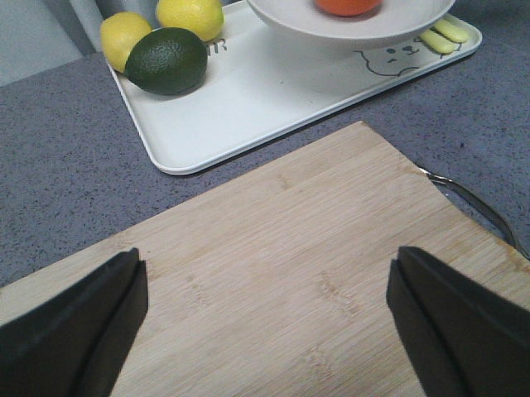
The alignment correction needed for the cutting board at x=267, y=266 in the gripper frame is 0.004 m right and 0.080 m down.
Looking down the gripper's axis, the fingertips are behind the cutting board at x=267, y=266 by 0.144 m.
